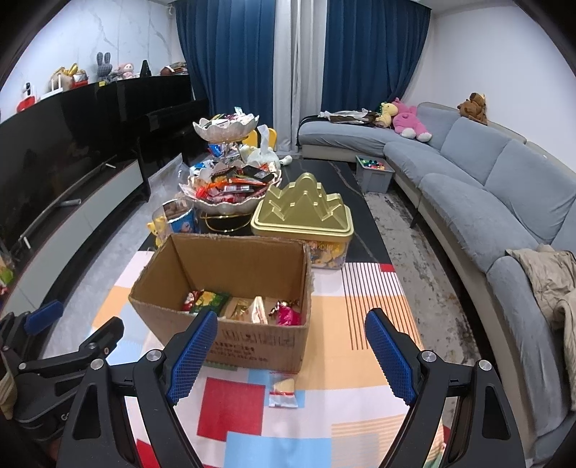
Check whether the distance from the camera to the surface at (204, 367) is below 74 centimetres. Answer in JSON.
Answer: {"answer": true}
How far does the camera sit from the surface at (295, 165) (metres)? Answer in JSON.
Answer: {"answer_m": 0.982}
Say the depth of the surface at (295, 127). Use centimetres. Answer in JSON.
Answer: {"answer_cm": 233.0}
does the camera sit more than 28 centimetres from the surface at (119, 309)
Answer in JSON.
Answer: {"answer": true}
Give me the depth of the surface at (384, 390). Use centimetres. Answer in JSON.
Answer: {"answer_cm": 28.5}
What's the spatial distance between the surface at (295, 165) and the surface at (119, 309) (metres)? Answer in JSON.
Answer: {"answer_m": 0.895}
